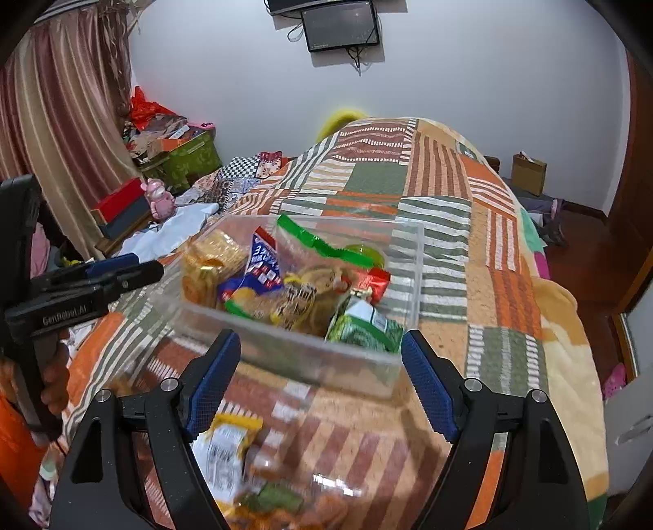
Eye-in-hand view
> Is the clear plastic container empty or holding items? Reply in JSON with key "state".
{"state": "holding items"}
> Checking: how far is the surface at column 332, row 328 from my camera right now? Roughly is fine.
18 cm.
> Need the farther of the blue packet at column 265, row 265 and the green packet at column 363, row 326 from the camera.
The blue packet.
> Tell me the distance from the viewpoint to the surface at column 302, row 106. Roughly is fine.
133 cm.
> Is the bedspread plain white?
No, it has a colourful patchwork pattern.
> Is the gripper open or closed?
The gripper is open.
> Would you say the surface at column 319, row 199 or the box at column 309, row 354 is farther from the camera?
The surface at column 319, row 199.
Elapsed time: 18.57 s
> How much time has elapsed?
18.57 s
